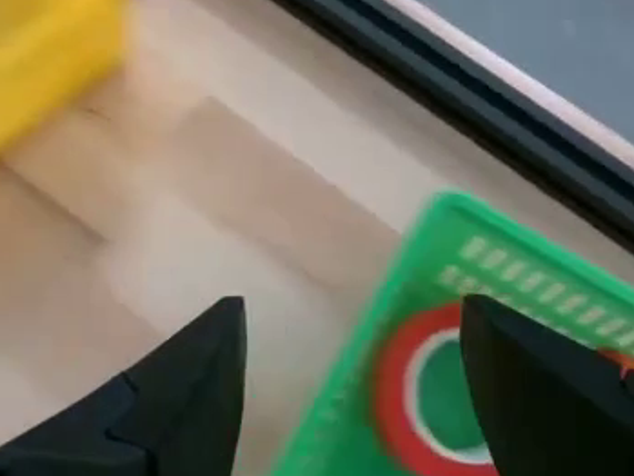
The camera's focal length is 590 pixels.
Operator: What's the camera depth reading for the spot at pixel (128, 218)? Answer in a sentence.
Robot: The camera is 232 mm from the spot at pixel (128, 218).
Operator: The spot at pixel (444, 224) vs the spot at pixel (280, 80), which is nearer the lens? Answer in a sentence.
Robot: The spot at pixel (444, 224) is closest.
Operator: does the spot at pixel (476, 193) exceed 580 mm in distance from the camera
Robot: No
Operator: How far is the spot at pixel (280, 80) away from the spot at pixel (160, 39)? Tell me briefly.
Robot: Straight line: 56 mm.
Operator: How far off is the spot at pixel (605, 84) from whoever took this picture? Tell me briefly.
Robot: About 1088 mm.
